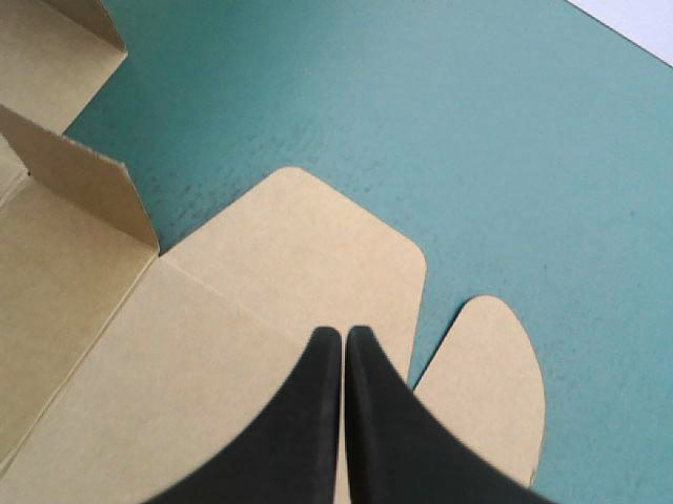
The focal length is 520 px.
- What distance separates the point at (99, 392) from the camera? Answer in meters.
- around 0.305m
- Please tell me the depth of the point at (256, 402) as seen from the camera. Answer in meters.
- around 0.322m
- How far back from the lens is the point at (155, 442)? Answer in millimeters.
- around 305mm
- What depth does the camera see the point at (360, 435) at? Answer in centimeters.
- around 8.1cm
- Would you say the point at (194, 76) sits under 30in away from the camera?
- yes
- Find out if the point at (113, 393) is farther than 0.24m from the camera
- yes
